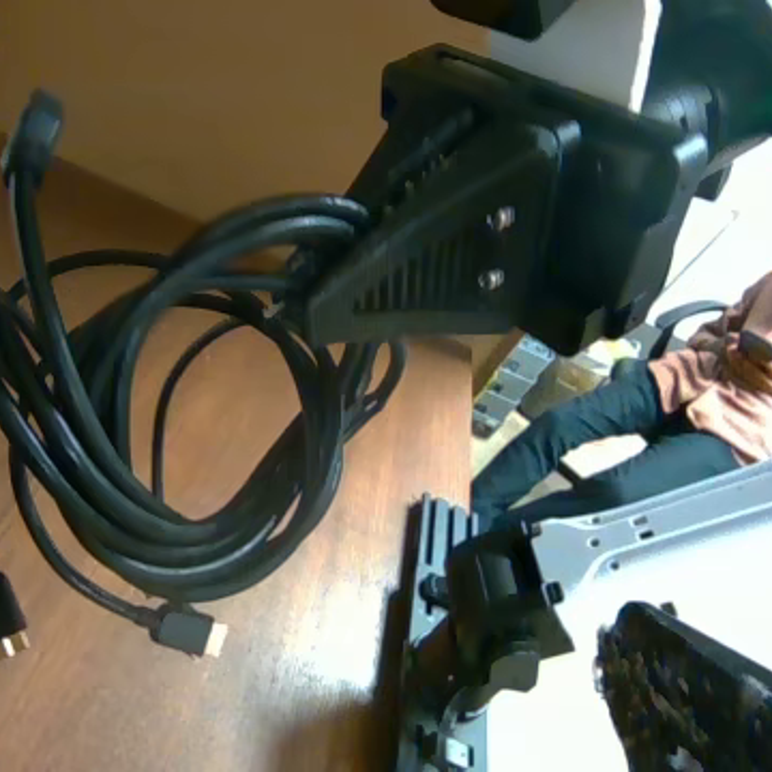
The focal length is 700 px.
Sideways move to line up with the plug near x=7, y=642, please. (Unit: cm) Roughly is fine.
9 left

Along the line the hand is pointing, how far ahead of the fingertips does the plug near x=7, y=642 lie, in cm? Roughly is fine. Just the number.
10

